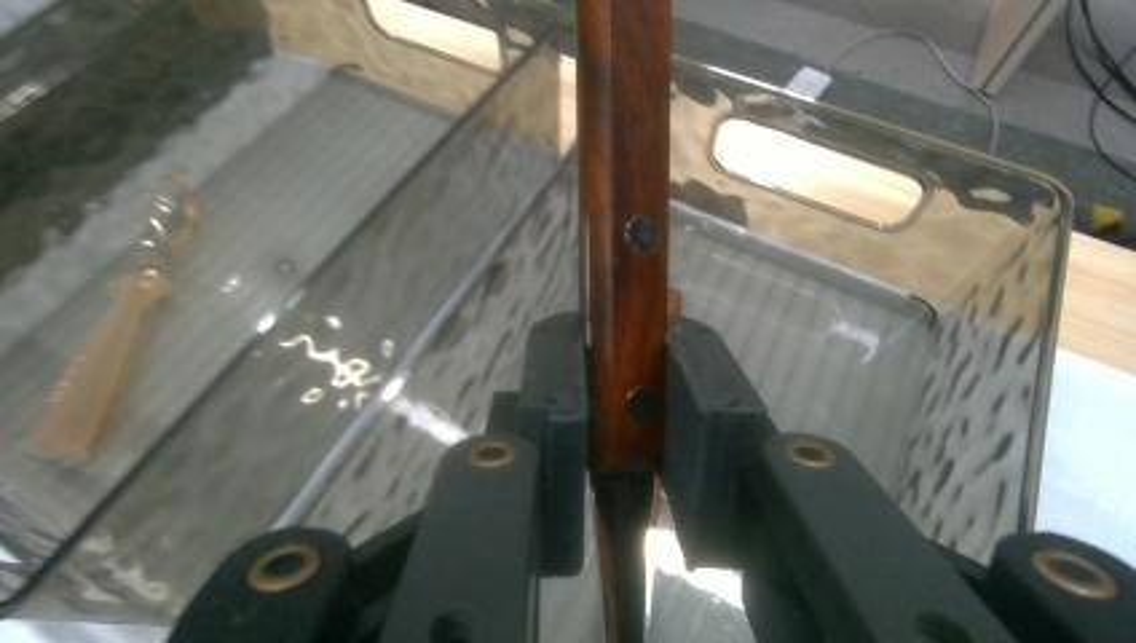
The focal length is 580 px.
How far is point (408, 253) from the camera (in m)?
0.209
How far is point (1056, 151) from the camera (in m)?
1.298
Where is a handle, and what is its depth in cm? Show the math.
Pixel: (65, 435)
Edge pixels: (54, 455), (146, 271)
Apparent span = sqrt((146 - 54)^2 + (455 - 271)^2) = 206 px
Actual span ≈ 8.1 cm
Distance = focal length * actual span / apparent span = 580 * 8.1 / 206 = 22.8 cm
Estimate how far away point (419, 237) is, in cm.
21.1
